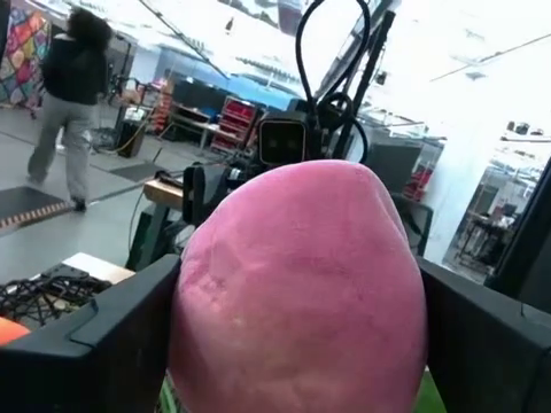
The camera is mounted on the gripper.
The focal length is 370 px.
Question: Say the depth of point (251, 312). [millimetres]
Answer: ~80 millimetres

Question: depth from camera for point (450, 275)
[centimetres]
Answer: ~9.0 centimetres

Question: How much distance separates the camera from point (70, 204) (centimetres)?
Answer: ~327.9 centimetres

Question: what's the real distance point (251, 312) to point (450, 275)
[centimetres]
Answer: ~4.9 centimetres

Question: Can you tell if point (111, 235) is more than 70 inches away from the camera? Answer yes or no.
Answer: Yes

